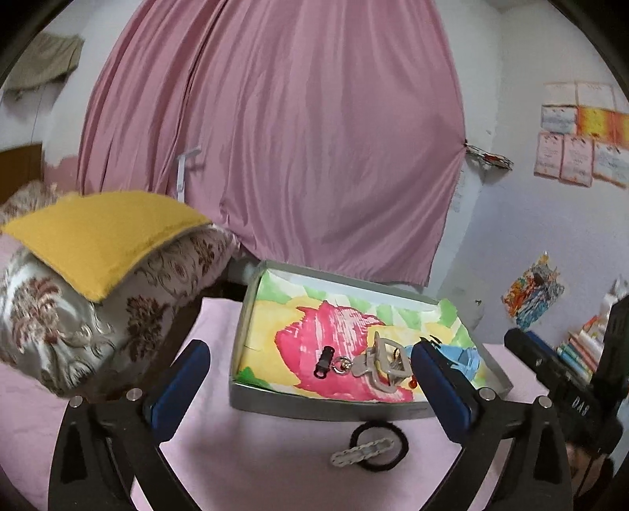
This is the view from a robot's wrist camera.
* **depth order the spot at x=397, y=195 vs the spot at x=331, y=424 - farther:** spot at x=397, y=195
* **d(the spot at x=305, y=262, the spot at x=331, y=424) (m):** 1.2
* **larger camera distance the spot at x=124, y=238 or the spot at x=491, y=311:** spot at x=491, y=311
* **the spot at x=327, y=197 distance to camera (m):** 1.3
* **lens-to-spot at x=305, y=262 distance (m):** 1.4
